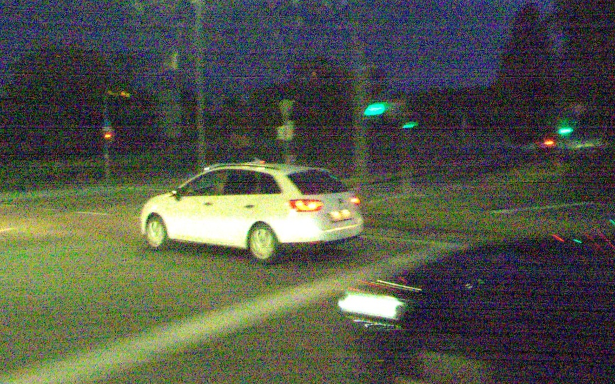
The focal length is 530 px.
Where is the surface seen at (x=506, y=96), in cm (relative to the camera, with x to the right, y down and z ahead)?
(1228, -566, 3133)

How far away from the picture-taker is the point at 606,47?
20.6m

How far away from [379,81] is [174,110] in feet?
92.3

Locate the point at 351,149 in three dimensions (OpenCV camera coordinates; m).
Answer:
(5.20, -4.82, 61.16)

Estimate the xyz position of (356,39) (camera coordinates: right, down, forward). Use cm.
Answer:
(114, -342, 1212)

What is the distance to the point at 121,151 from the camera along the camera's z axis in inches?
1917

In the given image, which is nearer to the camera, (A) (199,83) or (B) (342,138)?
(A) (199,83)

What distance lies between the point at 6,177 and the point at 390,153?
36.3m

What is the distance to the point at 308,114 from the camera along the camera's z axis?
55.6m

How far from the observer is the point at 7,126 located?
50525mm

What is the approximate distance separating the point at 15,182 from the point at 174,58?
11.9 meters

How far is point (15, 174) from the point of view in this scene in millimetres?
38366

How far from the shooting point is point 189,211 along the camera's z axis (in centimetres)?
890

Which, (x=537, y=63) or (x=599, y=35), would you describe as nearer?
(x=599, y=35)

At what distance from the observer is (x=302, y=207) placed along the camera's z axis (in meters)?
7.51

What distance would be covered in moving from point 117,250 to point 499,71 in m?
30.2

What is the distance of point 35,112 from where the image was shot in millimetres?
48360

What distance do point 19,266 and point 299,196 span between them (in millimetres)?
4150

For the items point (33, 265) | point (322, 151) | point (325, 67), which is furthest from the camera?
point (325, 67)

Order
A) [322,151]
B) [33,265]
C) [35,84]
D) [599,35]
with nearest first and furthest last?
[33,265], [599,35], [35,84], [322,151]

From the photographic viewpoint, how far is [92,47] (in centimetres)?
5096

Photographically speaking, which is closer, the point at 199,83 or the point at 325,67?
the point at 199,83

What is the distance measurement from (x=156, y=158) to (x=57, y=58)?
546 inches
